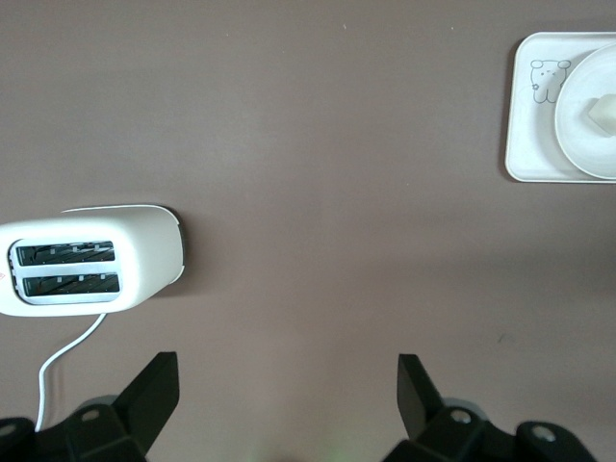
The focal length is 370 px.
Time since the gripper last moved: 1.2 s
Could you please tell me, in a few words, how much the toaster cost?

Sorry, the photo can't tell.

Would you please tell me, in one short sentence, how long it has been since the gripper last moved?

The gripper last moved 1.2 seconds ago.

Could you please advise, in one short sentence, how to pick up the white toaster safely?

Make sure it is unplugged and cool, then hold it by its sides while keeping the cord clear.

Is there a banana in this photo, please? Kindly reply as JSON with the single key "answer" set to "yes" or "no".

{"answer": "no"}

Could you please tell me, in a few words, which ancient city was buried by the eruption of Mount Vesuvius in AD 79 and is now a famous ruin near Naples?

Pompeii

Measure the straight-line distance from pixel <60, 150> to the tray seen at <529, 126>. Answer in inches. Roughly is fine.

30 in

